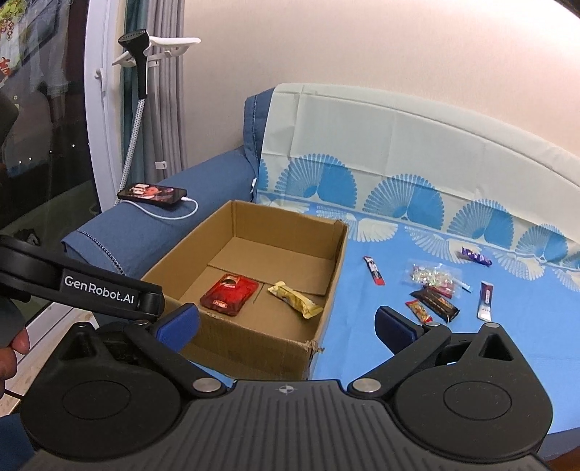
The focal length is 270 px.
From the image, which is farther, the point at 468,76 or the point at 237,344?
the point at 468,76

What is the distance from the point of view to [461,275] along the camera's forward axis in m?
0.61

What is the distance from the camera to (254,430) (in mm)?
44

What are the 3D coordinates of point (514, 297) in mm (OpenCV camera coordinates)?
(600, 139, 533)

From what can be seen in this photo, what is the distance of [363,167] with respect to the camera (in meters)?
0.79

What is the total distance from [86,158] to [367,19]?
1292 millimetres

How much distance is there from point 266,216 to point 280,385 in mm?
580

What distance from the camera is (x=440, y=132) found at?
0.68 m

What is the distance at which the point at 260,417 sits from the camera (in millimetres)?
48

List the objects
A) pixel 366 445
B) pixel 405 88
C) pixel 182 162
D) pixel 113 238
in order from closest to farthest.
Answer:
pixel 366 445
pixel 113 238
pixel 405 88
pixel 182 162

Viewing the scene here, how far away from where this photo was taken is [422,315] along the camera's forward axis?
1.655ft

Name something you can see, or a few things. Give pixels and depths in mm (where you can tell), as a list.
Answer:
- clear candy bag [433,275]
- dark bar [437,304]: 521 mm
- small red bar [419,312]: 513 mm
- blue cloth [363,362]: 426 mm
- red stick [373,272]: 629 mm
- white sachet [486,301]: 526 mm

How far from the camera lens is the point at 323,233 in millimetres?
600

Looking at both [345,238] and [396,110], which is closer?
[345,238]

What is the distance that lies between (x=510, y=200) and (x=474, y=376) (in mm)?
937

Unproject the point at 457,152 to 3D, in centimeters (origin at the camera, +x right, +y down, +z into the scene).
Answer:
(51.2, -28.5, 68.3)

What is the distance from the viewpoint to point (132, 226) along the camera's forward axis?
45.5 centimetres

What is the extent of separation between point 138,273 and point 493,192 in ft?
3.23
